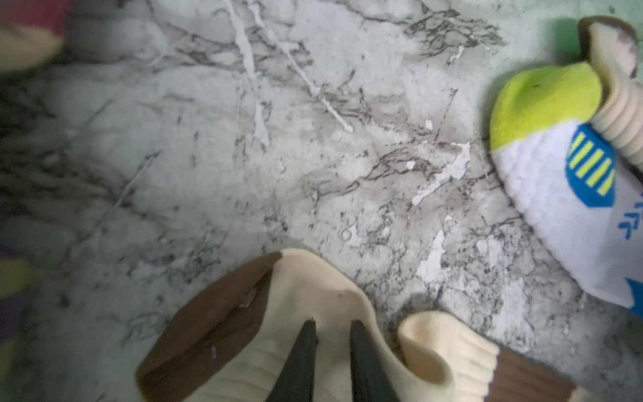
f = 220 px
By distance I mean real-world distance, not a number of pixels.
Pixel (463, 46) is how far from pixel (221, 80)? No need to be exact.
about 0.12 m
Camera distance of pixel (221, 80)? No need to be exact.
about 0.09 m
Along the viewing direction, how far away is pixel (465, 225)? No need to be exact.
about 0.12 m
If you measured straight from pixel (323, 384) to pixel (241, 331) with a ruler, what would you get? No need to be exact.
about 0.04 m
